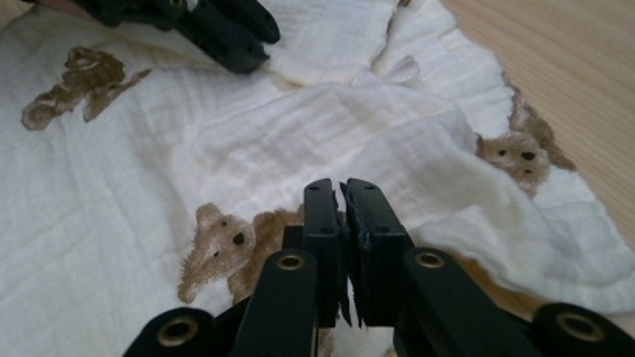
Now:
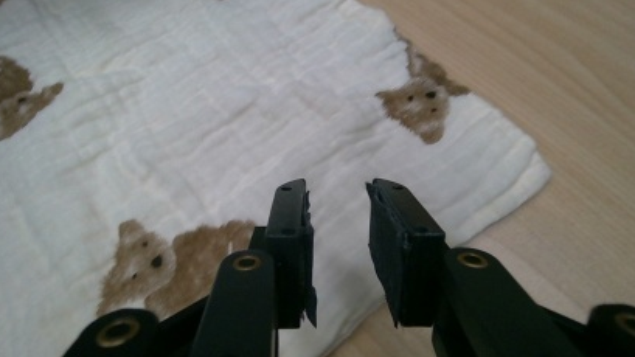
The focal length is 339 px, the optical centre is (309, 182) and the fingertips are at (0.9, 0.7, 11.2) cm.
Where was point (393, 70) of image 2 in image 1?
[491, 118]
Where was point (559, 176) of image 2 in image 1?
out of view
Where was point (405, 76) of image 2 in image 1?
[504, 128]
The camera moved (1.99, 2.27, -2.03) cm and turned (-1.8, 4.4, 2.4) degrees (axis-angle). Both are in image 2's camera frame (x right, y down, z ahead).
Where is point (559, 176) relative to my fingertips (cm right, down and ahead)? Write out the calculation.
In image 1: out of view, so can't triangulate
Depth: about 14.8 cm
Right of the camera = (x - centre x) * depth / focal length = (559 - 309) * 14.8 / 339 = 10.9 cm
Down from the camera = (y - centre y) * depth / focal length = (176 - 182) * 14.8 / 339 = -0.3 cm
Offset = (right, down, depth) - fingertips = (10.9, -0.3, 14.8) - (0.9, 0.7, 11.2) = (10.0, -1.0, 3.6) cm
Would closing now pinch that exact spot? no
